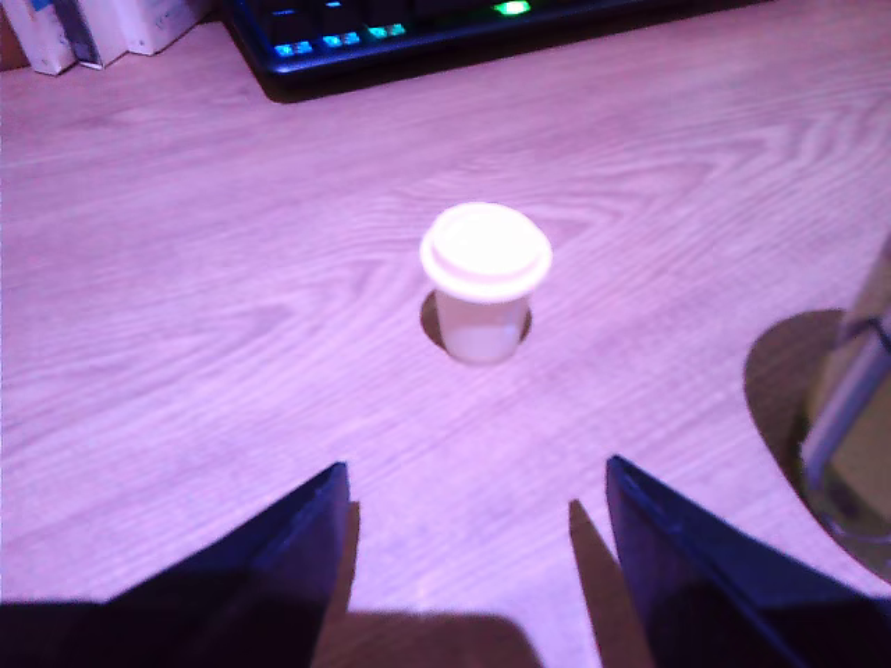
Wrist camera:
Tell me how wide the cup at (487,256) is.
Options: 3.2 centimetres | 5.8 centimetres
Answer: 3.2 centimetres
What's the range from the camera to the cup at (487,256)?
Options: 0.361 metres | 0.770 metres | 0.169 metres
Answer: 0.169 metres
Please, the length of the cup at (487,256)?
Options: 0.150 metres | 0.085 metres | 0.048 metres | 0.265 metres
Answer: 0.048 metres
